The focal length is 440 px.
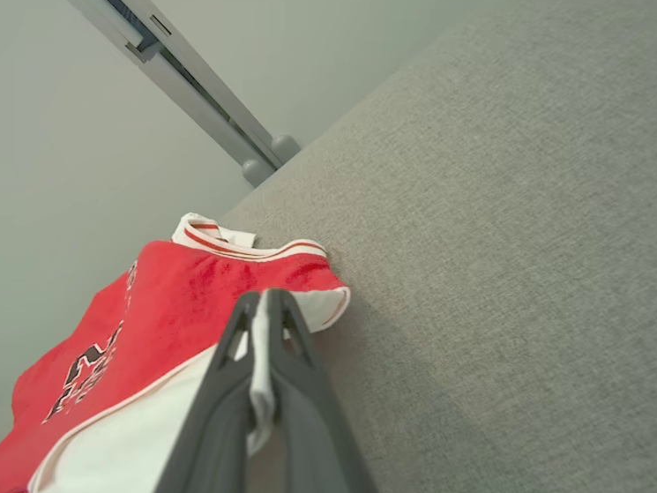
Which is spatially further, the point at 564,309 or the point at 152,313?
the point at 152,313

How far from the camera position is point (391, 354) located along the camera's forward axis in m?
0.215

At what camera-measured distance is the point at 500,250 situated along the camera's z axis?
21.9 cm

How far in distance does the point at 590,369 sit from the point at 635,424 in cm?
2.2

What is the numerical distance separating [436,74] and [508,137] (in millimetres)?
116

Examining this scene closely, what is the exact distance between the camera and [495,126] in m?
0.274

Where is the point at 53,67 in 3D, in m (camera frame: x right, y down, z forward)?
(-0.415, -0.275, 0.607)

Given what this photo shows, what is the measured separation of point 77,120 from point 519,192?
683 millimetres

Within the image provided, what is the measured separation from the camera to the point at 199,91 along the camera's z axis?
69.2 cm

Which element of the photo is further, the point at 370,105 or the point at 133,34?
the point at 133,34

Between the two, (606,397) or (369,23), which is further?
(369,23)

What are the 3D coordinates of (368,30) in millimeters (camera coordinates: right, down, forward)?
(58, -326, 690)

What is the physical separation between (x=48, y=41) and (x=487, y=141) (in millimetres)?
640

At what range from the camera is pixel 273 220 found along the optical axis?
35.4 centimetres

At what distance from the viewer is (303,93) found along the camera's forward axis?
2.395 ft

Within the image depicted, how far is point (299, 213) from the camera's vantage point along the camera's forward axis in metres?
0.336

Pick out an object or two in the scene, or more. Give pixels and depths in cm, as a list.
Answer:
- metal rail (162,50): 64.2 cm
- jersey (162,322): 22.7 cm

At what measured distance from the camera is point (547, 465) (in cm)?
16.0
